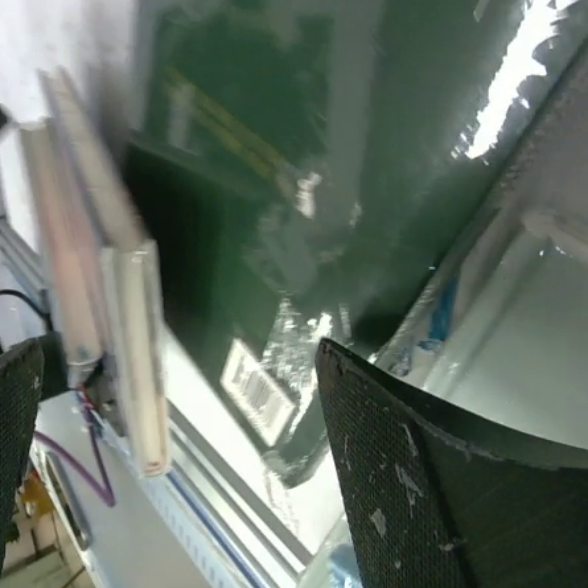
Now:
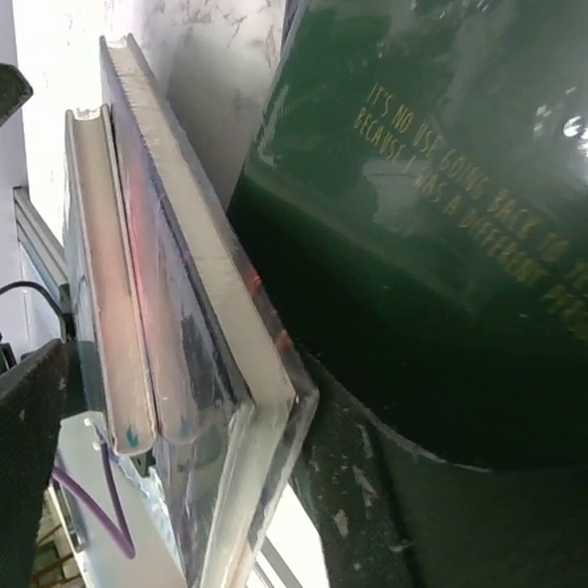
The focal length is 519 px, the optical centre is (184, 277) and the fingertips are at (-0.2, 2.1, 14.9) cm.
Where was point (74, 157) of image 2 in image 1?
[28, 161]
